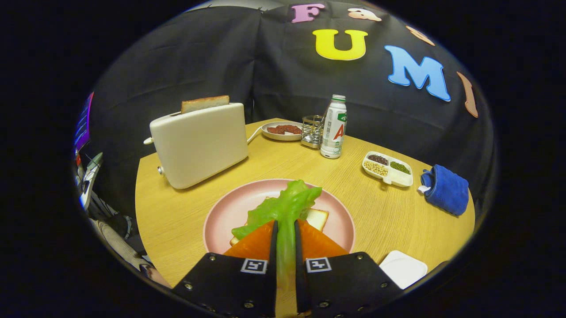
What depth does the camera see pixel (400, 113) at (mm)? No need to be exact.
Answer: 452 millimetres
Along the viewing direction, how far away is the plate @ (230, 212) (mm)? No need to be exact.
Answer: 207 millimetres
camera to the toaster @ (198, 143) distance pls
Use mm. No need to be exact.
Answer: 239 millimetres
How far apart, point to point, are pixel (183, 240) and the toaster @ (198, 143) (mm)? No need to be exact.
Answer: 205 millimetres
